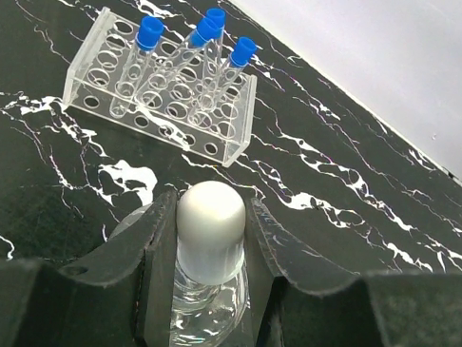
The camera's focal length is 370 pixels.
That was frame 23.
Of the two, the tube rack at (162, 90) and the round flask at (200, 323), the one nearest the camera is the round flask.
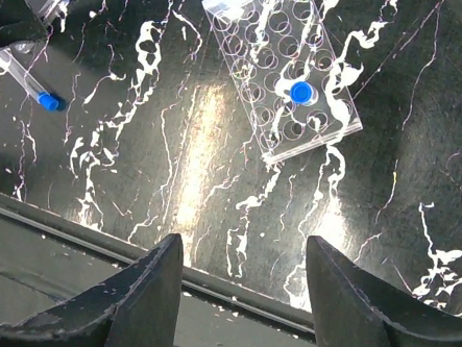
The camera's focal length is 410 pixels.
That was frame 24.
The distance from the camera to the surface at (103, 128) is 15.2 inches.
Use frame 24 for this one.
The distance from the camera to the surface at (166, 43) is 14.1 inches.
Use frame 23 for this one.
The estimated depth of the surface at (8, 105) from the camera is 9.3 inches.
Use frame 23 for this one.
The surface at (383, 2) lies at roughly 15.9 inches from the camera.
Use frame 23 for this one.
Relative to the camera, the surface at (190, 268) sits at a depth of 5.9 inches.
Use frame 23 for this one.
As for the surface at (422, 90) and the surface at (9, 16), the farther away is the surface at (422, 90).
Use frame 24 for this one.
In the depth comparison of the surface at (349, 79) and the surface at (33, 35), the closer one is the surface at (349, 79).
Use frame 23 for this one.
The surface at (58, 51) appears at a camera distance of 10.9 inches.
